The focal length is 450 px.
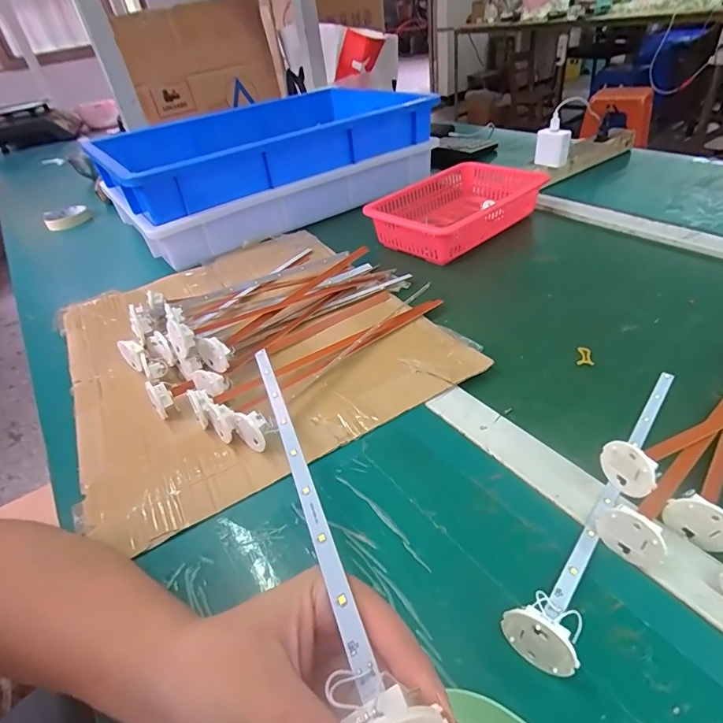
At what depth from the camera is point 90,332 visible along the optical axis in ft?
1.96

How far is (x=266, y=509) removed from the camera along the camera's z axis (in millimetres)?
347

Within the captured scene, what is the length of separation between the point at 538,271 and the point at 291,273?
0.33 meters

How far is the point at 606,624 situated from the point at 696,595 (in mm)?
57

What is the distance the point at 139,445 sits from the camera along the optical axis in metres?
0.43

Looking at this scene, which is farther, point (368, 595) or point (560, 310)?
point (560, 310)

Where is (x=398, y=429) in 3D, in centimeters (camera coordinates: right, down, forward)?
(3.2, 5.9, 39.3)

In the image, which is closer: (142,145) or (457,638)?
(457,638)

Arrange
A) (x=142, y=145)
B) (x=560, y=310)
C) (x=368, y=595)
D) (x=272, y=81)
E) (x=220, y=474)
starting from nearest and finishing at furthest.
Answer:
(x=368, y=595)
(x=220, y=474)
(x=560, y=310)
(x=142, y=145)
(x=272, y=81)

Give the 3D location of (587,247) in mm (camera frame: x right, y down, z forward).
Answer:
(311, -157, 625)

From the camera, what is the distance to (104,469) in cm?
40.9

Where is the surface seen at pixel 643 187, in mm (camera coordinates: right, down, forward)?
(471, -291, 757)

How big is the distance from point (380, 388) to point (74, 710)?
398mm

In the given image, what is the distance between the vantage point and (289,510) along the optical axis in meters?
0.34

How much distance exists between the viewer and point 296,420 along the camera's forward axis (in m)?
0.41

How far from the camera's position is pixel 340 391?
0.44m

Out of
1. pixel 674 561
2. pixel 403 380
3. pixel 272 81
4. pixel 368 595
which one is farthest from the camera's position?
pixel 272 81

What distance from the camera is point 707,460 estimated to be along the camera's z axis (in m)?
0.32

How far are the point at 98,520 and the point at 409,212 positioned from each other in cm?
59.8

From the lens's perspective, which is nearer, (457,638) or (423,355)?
(457,638)

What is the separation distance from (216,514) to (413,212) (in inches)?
22.21

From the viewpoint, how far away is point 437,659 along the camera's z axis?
25.7 cm

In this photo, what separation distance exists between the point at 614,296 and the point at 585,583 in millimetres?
356
